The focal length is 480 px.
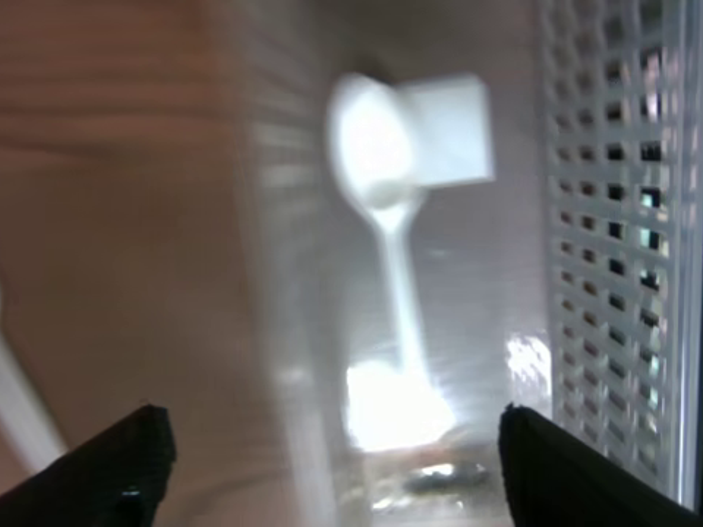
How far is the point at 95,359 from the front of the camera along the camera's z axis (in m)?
0.258

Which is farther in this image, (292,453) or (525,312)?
(292,453)

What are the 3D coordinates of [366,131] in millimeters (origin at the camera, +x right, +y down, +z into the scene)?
(7, -63, 228)

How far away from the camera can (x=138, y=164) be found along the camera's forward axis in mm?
235

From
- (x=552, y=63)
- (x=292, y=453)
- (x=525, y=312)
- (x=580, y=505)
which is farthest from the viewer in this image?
(x=292, y=453)

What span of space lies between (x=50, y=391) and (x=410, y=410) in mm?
205

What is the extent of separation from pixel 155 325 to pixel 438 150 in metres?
0.173

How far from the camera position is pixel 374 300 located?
0.246 metres

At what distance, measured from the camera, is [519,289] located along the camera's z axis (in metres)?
0.242

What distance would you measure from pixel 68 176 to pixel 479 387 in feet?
0.790

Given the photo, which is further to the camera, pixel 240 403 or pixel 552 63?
pixel 240 403

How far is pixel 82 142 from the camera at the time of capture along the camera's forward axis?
23.3cm

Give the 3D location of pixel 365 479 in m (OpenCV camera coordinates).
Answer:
(0.008, 0.122, 0.268)

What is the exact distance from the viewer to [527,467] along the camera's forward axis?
87 mm

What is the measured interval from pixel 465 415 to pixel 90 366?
0.209 m

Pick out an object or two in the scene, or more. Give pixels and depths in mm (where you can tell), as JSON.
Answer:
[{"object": "white spoon", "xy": [393, 251], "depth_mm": 240}, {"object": "clear container", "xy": [620, 220]}]

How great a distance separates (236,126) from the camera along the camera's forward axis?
23.0 cm

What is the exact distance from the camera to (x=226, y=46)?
0.223 meters
